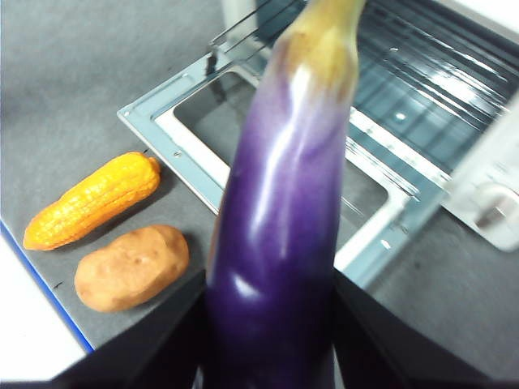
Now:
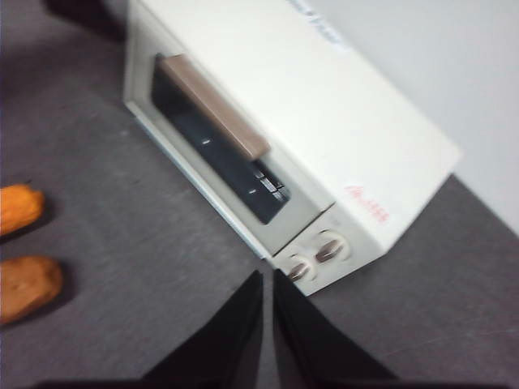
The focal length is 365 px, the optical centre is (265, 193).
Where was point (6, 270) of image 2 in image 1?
[125, 243]
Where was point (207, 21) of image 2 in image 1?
out of view
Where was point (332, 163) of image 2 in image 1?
out of view
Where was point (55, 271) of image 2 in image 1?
[178, 240]
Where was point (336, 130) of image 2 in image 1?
out of view
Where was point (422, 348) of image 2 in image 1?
out of view
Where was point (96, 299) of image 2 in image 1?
hidden
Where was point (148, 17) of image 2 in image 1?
out of view
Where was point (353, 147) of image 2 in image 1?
out of view
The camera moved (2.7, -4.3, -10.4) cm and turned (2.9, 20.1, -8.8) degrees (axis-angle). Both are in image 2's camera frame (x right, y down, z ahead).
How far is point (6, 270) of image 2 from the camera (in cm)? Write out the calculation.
Match in image 1: (125, 243)
Lens distortion: small
Corrected for the turn = (125, 243) rotated by (-2.9, -20.1, 8.8) degrees = (-65, 237)
Shift in x = -65 - 6 = -71 px
Pixels from centre = -65 - 265 = -330 px
Depth = (focal length * move right - pixels from centre * move ahead) / shift = (365 * 2.7 - (-330) * (-10.4)) / (-71) = (985.5 - 3432) / (-71) = -2446.5 / (-71) = 34.5 cm
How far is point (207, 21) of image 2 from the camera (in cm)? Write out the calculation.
Match in image 1: out of view, so can't triangulate
Depth ≈ 38.5 cm
